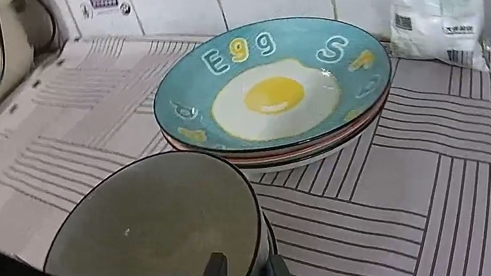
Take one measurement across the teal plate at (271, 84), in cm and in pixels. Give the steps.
Physical size ≈ 20.1 cm
Edges: (154, 109), (388, 60)
Apparent size = √((388 - 154)² + (109 - 60)²) = 239 px
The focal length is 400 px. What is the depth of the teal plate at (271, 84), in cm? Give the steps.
Distance = focal length · physical size / apparent size = 400 · 20.1 / 239 = 33.6 cm
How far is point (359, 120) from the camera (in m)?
0.262
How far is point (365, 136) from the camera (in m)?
0.313
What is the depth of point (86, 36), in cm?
62.6
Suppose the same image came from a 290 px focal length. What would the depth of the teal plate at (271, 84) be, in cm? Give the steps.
Distance = focal length · physical size / apparent size = 290 · 20.1 / 239 = 24.4 cm
